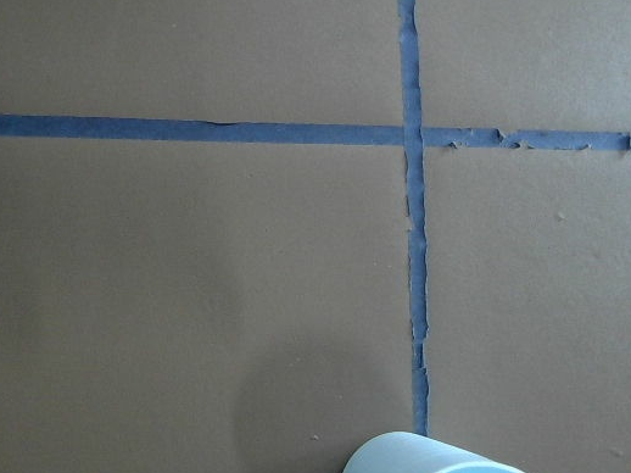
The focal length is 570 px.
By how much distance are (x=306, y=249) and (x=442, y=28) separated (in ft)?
0.447

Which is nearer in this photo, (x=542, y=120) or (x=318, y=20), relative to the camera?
(x=318, y=20)

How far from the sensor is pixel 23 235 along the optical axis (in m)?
0.248

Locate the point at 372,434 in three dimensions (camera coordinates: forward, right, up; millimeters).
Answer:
(275, 27, -96)

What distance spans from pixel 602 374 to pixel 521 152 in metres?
0.125

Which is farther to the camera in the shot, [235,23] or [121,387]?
[235,23]

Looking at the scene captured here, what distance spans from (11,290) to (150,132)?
9.4 cm

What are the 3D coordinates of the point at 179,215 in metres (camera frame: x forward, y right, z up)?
(0.263, -0.063, 0.010)

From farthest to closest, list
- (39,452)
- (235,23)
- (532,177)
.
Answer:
(532,177) → (235,23) → (39,452)

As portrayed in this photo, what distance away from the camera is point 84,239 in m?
0.253

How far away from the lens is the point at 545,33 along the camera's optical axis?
31.0 centimetres

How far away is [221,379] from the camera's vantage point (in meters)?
0.262

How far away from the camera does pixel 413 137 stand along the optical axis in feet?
0.952

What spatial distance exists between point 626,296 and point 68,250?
11.24 inches

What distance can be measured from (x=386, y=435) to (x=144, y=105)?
0.193 m

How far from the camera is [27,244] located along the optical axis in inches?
9.75

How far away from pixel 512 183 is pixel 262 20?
152 mm

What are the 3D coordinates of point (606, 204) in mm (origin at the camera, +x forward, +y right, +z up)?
(311, 157, 17)

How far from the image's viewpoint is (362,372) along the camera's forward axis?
0.276 m

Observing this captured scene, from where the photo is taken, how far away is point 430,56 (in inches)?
11.61

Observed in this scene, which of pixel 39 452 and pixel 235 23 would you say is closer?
pixel 39 452

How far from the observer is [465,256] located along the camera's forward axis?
0.292m

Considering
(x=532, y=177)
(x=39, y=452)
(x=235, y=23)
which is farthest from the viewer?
(x=532, y=177)
